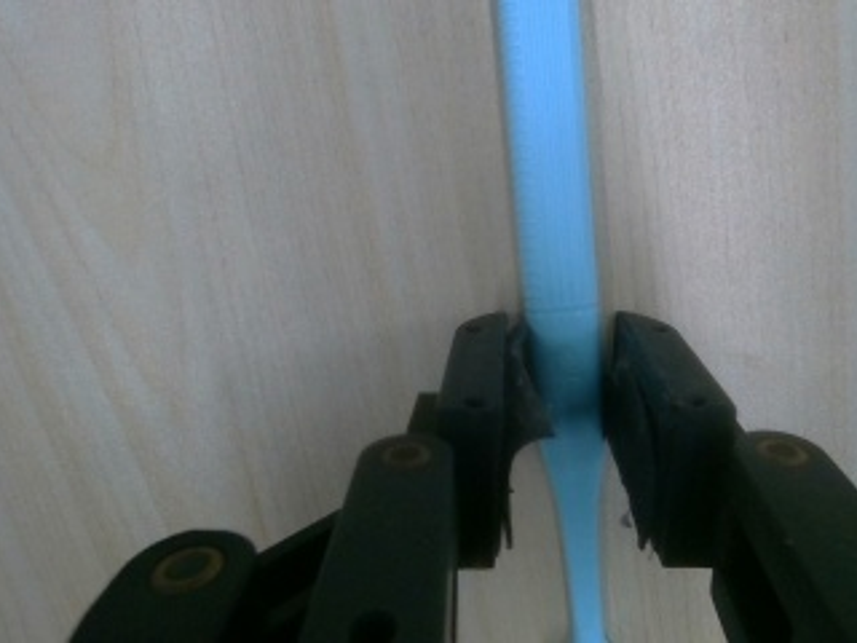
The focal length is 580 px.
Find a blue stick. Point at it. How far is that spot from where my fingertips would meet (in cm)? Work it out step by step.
Where the fingertips would meet: pixel (553, 355), depth: about 11.2 cm
Blue stick: pixel (558, 202), depth: about 9.1 cm
Forward = object depth - fingertip depth = 9.1 - 11.2 = -2.1 cm
Right of the fingertips: about -0.1 cm
Down from the fingertips: about -2.5 cm
Distance = sqrt(forward^2 + right^2 + down^2) = sqrt((-2.1)^2 + (-0.1)^2 + (-2.5)^2) = 3.3 cm
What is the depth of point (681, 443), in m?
0.067
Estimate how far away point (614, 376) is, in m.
0.092
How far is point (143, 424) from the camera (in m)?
0.119
